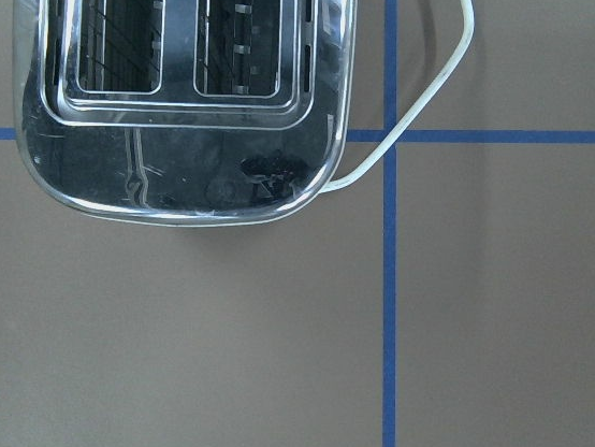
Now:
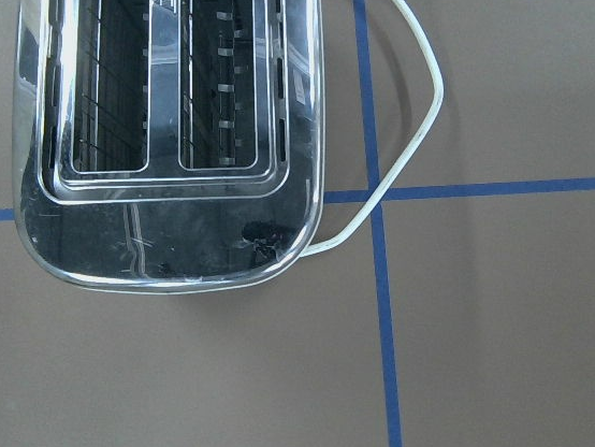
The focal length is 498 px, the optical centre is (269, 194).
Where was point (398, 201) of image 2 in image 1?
[414, 143]
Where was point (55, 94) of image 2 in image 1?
[59, 2]
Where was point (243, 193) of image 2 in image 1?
[261, 125]
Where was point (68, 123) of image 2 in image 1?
[74, 35]
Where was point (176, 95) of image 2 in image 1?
[193, 12]
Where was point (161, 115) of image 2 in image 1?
[177, 34]
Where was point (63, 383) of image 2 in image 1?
[64, 305]
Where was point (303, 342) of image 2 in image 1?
[305, 279]
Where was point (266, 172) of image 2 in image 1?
[288, 103]
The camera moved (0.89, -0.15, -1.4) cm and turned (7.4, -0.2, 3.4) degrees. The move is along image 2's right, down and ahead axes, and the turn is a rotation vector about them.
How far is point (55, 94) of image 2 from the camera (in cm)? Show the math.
Same point in image 1: (59, 2)
Lens distortion: small
With the camera's turn undone = (59, 2) rotated by (-7.4, 0.2, -3.4) degrees = (60, 85)
Disparity in y = 85 − 94 = -9 px, too small to triangulate
Estimated depth ≈ 25.1 cm
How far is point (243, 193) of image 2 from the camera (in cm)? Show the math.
Same point in image 1: (261, 125)
Lens distortion: small
With the camera's turn undone = (261, 125) rotated by (-7.4, 0.2, -3.4) degrees = (261, 190)
Disparity in x = 261 − 243 = 18 px
Pixels from centre = 261 − 269 = -8 px
Depth = (focal length × move right − pixels from centre × move ahead) / disparity = (498 × 0.89 − (-8) × (-1.4)) / 18 = (443.22 − 11.2) / 18 = 432.02 / 18 = 24.0 cm
